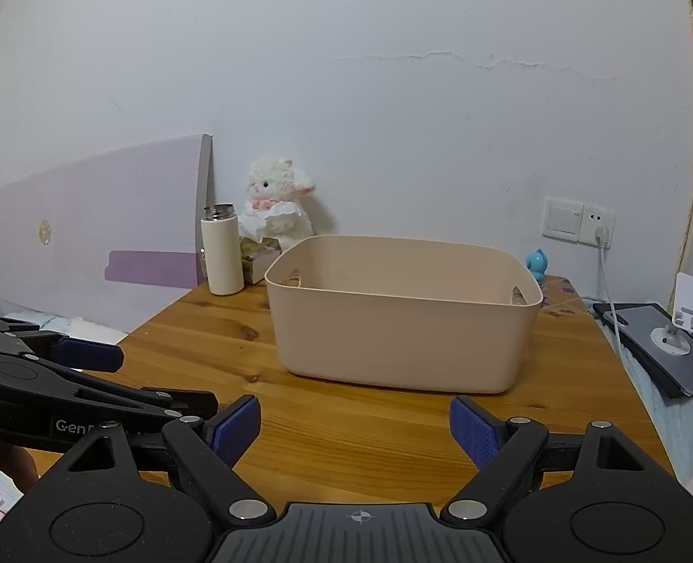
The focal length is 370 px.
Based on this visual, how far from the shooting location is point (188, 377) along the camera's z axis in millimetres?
423

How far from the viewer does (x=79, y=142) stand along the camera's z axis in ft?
3.20

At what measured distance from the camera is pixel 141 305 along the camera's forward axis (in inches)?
37.96

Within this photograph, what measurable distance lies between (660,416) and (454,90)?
0.75 m

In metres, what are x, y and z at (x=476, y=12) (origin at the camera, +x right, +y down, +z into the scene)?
(0.266, -0.582, 0.604)

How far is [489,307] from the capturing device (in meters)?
0.33

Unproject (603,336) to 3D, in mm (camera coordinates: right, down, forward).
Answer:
(428, 82, 509)

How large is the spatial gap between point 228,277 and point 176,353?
202mm

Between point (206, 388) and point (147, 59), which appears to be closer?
point (206, 388)

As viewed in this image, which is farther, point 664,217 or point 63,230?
point 63,230

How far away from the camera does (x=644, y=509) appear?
0.135 ft

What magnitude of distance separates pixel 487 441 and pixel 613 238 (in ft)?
2.74

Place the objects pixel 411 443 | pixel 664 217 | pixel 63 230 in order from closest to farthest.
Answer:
1. pixel 411 443
2. pixel 664 217
3. pixel 63 230

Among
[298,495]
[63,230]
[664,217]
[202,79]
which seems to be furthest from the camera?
[63,230]

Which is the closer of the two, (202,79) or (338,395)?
(338,395)

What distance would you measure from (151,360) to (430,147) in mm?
662

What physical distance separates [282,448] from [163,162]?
0.83 meters

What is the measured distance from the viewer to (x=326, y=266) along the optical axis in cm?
56.2

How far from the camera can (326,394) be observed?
15.73 inches

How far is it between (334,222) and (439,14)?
0.55 m

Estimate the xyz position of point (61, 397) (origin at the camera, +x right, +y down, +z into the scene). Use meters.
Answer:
(-0.093, 0.034, 0.089)

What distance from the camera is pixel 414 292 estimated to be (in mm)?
554

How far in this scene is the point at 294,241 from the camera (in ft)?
2.57
